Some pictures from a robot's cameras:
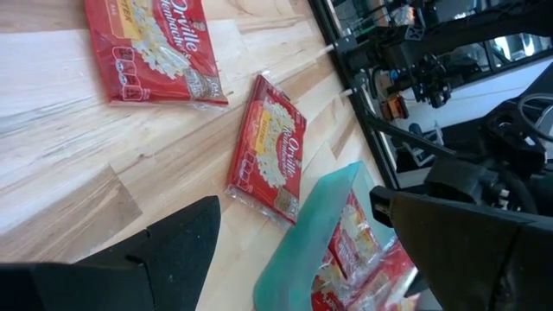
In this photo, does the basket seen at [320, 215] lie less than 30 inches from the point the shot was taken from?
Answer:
yes
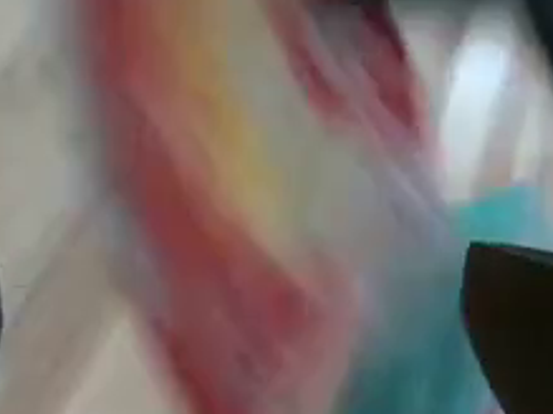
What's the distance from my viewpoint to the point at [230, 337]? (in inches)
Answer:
12.4
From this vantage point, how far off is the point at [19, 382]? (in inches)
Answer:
9.2
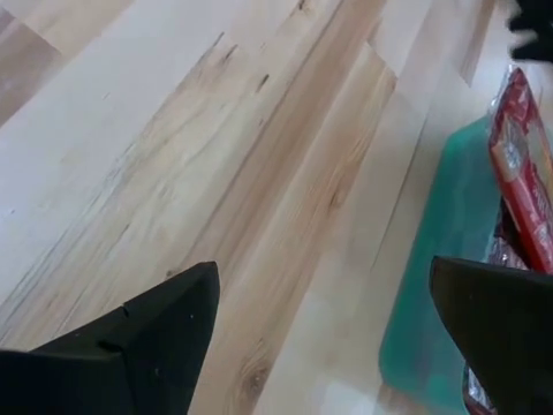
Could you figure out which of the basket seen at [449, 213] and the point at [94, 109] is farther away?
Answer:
basket seen at [449, 213]
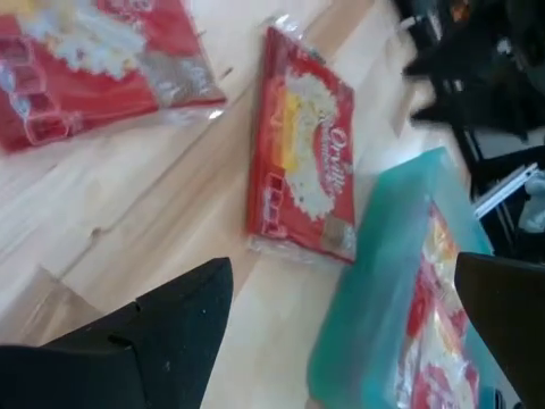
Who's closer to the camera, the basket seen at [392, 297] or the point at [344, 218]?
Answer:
basket seen at [392, 297]
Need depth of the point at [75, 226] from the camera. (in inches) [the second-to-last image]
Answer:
6.8
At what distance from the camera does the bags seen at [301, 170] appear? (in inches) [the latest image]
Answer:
10.3
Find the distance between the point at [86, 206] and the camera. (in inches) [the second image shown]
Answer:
10.4
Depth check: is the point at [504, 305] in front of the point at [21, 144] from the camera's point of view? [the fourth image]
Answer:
yes
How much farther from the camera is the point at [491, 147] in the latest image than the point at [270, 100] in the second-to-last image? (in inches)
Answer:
16.0
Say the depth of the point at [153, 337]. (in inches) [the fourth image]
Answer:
2.7
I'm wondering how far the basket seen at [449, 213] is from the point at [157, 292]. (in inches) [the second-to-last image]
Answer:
10.8
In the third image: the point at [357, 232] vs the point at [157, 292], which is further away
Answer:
point at [357, 232]
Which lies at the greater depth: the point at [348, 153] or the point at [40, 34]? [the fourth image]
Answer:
point at [348, 153]
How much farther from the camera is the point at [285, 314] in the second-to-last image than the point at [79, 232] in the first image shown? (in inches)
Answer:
2.6
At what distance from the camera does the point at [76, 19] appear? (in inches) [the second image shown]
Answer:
10.6
